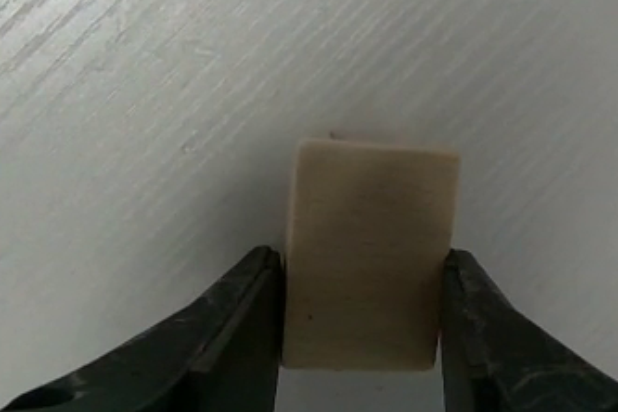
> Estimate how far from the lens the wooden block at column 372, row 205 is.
I'd say 13.3 cm.
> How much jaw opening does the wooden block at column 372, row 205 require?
Around 2.9 cm, I'd say.
